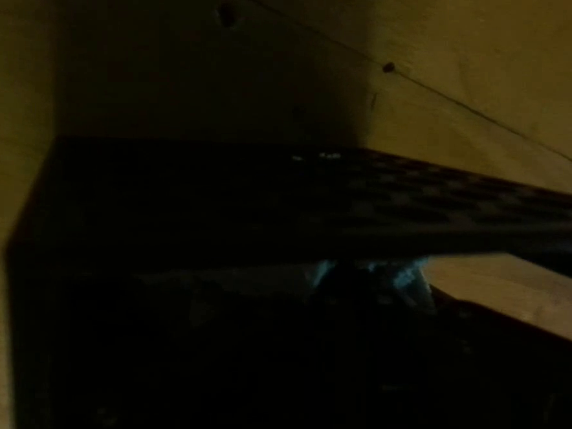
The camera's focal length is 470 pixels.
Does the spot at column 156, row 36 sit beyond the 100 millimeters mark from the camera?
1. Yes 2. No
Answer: 1.
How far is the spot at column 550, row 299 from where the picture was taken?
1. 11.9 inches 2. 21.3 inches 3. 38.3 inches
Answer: 1.
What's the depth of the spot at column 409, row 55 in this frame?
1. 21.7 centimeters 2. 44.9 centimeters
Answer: 1.
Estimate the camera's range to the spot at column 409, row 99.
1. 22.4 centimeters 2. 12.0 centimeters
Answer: 1.
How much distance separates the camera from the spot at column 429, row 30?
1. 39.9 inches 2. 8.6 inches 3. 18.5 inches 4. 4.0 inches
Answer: 2.
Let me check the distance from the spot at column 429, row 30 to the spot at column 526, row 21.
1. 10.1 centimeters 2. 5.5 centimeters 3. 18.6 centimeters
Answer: 2.
